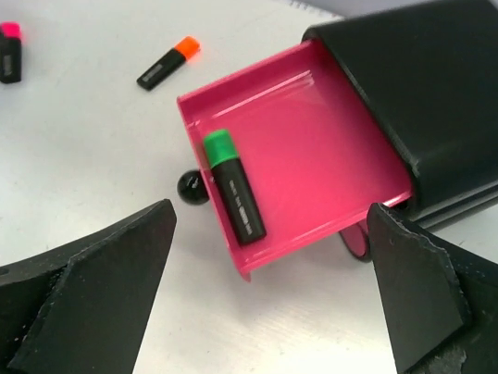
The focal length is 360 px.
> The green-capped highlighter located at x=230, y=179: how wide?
2.5 cm.
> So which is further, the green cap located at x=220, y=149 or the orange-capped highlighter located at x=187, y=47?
The orange-capped highlighter.
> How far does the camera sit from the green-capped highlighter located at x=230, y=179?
30.8 cm.
